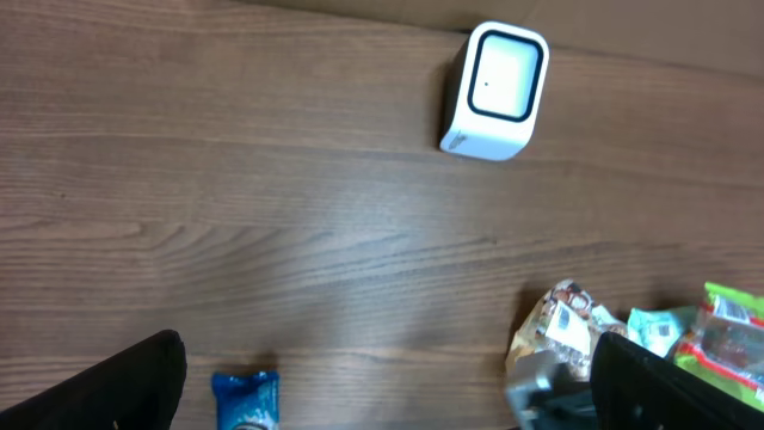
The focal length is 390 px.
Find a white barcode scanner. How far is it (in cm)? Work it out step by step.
Pixel: (496, 75)
Edges: (481, 158), (508, 24)
Apparent span = sqrt((508 - 481)^2 + (158 - 24)^2) = 137 px
Physical span: about 14.0 cm
Depth = focal length * physical span / apparent span = 390 * 14.0 / 137 = 39.9 cm
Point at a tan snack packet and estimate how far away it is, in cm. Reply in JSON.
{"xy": [559, 329], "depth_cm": 39.6}
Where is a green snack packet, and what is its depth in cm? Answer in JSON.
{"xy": [729, 335], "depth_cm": 39.5}
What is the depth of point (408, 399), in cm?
39.9
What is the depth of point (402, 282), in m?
0.418
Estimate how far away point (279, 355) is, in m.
0.382
